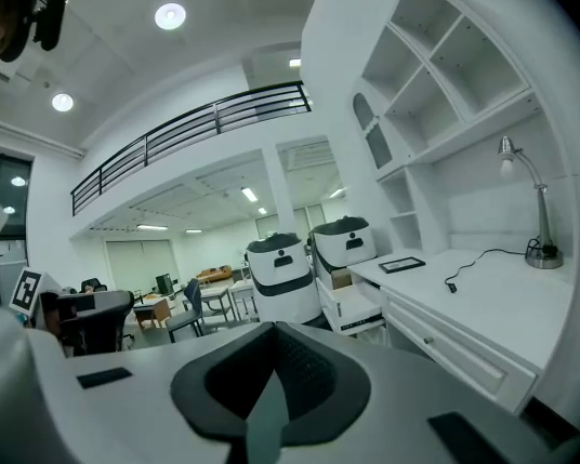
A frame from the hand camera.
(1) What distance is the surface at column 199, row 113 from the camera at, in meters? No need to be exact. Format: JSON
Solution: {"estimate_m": 2.1}
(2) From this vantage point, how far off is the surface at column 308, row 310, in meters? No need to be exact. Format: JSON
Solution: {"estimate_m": 1.3}
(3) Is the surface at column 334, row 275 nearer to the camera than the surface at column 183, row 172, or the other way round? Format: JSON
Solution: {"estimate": "surface at column 334, row 275"}
